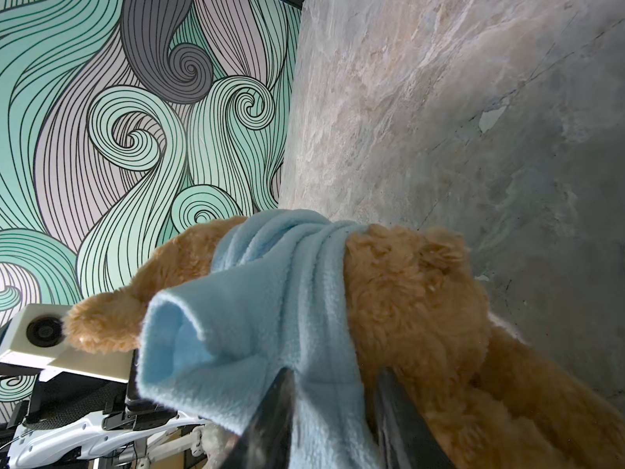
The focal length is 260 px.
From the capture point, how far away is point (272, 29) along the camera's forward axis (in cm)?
66.6

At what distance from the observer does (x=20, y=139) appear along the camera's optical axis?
1.859 ft

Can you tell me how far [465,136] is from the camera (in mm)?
206

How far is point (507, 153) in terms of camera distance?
175 millimetres

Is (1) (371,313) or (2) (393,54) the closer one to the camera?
(1) (371,313)

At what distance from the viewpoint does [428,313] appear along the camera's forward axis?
0.098 metres

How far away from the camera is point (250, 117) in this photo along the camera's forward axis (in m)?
0.696

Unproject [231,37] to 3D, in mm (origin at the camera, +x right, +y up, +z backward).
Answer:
(-191, 441, -642)

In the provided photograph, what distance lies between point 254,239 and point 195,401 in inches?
2.53

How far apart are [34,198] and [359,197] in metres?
0.683

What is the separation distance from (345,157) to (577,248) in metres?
0.296

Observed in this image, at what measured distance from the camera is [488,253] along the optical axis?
0.184m

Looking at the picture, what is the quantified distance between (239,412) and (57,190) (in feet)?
2.427

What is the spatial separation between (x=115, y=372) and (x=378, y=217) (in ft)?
0.906

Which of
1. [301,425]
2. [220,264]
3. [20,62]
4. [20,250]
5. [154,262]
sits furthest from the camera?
[20,250]

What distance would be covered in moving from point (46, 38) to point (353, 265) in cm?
77.4

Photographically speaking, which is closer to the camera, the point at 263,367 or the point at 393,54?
the point at 263,367

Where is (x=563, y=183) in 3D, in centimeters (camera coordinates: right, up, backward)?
(14.9, 2.8, -14.4)

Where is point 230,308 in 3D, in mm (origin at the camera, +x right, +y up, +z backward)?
(-29, -25, -97)

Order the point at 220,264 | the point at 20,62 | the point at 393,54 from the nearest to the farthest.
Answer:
the point at 220,264 < the point at 393,54 < the point at 20,62

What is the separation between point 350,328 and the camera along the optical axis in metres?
0.096

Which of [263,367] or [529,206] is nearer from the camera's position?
[263,367]

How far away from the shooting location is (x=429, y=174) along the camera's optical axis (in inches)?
9.42
